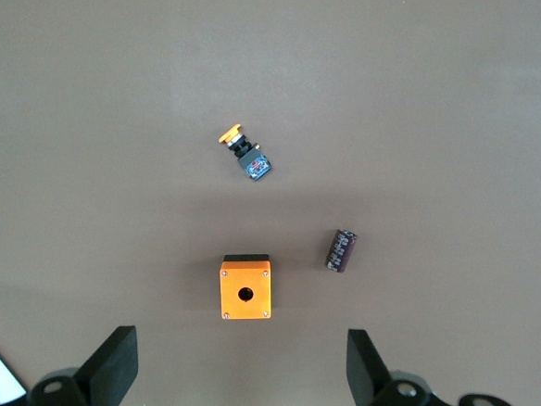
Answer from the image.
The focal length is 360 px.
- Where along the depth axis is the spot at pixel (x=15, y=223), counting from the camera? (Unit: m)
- Roughly 0.551 metres from the viewpoint.
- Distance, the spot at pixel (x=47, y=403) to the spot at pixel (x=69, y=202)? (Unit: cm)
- Just about 51.4 centimetres.
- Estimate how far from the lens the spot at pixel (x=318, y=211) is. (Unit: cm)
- 56.1 centimetres.
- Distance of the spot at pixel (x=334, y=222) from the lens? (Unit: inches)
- About 22.3 inches from the camera.
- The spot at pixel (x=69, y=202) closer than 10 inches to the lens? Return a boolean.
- false
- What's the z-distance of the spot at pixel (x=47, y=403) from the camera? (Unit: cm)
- It's roughly 9.9 centimetres from the lens.
